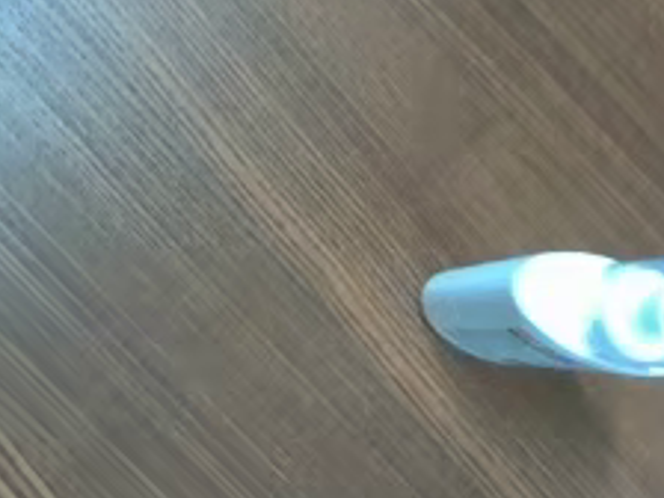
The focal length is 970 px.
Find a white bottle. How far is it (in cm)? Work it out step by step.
Location: (561, 306)
Edge pixels: (591, 368), (594, 255)
Apparent size = sqrt((594 - 591)**2 + (368 - 255)**2) = 113 px
Physical size ~ 3.3 cm
Depth = focal length * physical size / apparent size = 970 * 3.3 / 113 = 28.3 cm
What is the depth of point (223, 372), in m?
0.361
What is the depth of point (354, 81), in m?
0.385
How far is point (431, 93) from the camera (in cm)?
39.0
